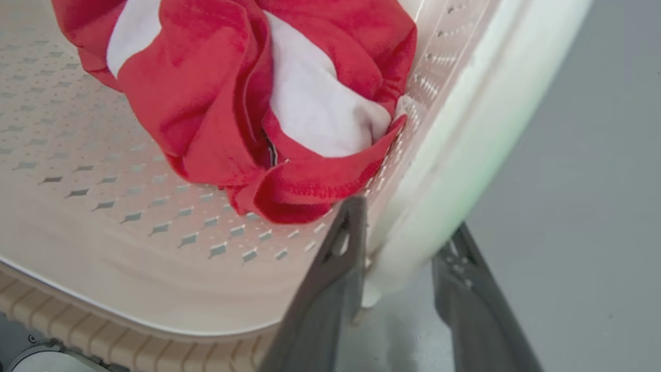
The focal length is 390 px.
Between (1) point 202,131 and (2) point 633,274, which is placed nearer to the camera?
(1) point 202,131

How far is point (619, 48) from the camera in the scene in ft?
1.20

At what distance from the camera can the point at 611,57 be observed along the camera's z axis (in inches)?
14.44

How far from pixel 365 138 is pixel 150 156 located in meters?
0.12

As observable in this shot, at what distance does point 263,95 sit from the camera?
0.629 feet

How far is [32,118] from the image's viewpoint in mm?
212

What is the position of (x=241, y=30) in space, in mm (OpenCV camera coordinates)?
(-41, -72, 186)

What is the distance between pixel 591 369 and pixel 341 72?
0.41m

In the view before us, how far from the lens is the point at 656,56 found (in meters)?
0.35

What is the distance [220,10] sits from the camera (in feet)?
0.61

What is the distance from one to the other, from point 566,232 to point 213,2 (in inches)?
14.84

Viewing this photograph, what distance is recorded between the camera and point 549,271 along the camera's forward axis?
0.38 m

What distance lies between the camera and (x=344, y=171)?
18.3 cm

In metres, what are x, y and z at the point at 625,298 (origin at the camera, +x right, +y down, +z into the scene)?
(0.306, 0.118, 0.362)

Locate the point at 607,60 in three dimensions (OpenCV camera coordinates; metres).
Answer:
(0.290, -0.133, 0.368)

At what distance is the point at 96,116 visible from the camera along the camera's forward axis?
0.23 metres

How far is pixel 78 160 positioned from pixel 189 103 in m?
0.06

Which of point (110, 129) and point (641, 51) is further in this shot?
point (641, 51)

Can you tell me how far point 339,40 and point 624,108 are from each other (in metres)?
0.34

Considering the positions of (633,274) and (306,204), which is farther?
(633,274)

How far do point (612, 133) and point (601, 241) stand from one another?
0.11 meters
